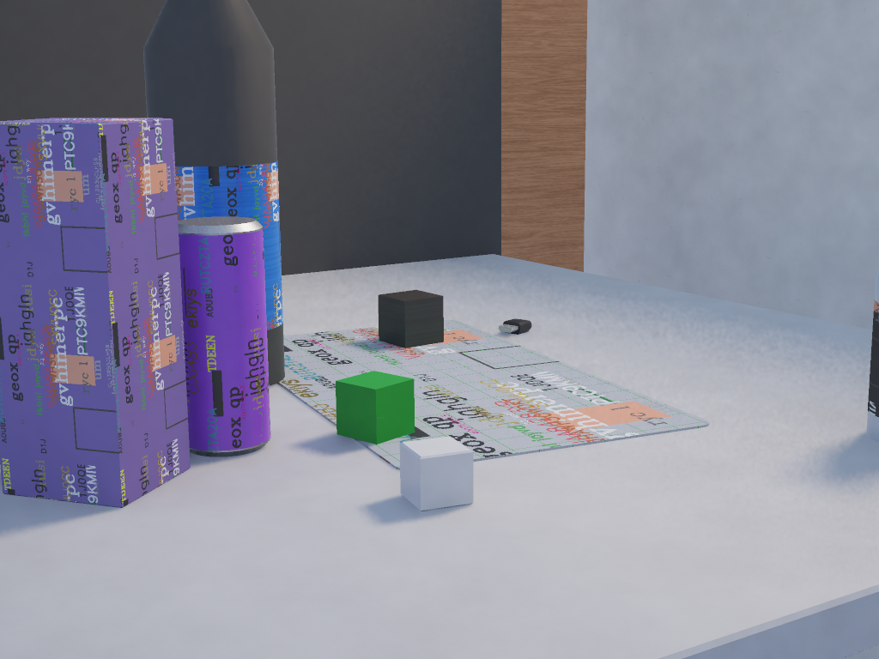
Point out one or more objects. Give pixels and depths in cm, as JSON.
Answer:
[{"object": "block", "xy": [436, 474], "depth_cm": 63.1}, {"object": "can", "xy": [225, 335], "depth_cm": 70.8}]

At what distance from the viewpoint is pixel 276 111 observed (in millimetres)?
1341

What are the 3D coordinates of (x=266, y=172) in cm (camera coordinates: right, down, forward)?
(-11.8, -10.7, 85.9)

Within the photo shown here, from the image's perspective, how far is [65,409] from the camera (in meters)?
0.64

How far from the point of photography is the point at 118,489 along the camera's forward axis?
639mm

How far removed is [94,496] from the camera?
64.5 cm

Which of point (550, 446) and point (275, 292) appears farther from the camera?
point (275, 292)

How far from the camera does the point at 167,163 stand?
2.176 feet

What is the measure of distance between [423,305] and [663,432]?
294 mm

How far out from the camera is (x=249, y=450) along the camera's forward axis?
730mm

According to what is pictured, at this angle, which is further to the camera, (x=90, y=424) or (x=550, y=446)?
(x=550, y=446)

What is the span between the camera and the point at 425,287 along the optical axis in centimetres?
129.5

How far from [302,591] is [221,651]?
6.2cm

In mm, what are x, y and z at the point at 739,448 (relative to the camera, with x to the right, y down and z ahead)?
(175, 69, 734)

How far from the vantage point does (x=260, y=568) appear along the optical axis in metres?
0.56

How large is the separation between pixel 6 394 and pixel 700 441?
1.289 feet

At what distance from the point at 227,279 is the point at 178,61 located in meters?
0.20

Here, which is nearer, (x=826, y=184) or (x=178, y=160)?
(x=178, y=160)
